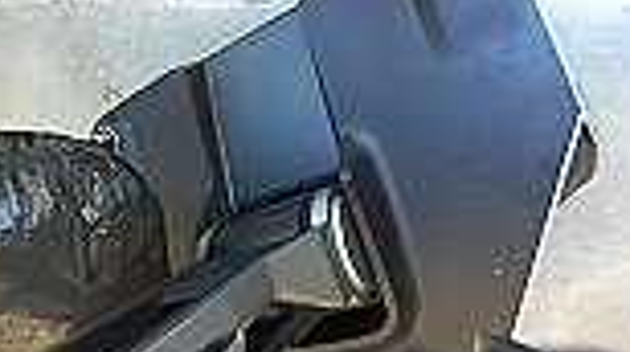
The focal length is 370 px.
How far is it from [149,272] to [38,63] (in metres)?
1.068

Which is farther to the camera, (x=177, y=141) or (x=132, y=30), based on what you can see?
(x=132, y=30)

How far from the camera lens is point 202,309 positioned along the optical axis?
210 mm

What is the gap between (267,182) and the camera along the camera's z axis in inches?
19.86

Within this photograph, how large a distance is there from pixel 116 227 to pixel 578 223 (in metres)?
0.644

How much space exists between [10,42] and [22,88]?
14.7 cm

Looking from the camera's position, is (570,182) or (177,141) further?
(177,141)

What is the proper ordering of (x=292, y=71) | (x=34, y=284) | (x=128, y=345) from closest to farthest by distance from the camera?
(x=128, y=345), (x=34, y=284), (x=292, y=71)

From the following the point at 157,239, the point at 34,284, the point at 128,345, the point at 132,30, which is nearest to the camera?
the point at 128,345

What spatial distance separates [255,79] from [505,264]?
1.254 ft

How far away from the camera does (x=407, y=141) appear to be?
393mm

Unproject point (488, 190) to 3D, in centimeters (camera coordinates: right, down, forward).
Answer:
(17.1, 1.4, 36.7)

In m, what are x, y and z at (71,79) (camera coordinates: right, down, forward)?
(-0.688, -0.273, 1.033)

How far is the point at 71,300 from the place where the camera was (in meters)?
0.296

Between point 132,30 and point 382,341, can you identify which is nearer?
point 382,341

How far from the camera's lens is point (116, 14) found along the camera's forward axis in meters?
0.949

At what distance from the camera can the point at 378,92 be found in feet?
1.340

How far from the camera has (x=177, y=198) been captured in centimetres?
51.8

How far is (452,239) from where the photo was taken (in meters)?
0.375

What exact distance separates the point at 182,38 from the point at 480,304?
83.1 cm

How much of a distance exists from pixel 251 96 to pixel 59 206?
0.295 meters

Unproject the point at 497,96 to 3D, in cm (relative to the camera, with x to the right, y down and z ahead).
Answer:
(17.7, -7.8, 36.2)

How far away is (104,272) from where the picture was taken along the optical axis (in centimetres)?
31.2
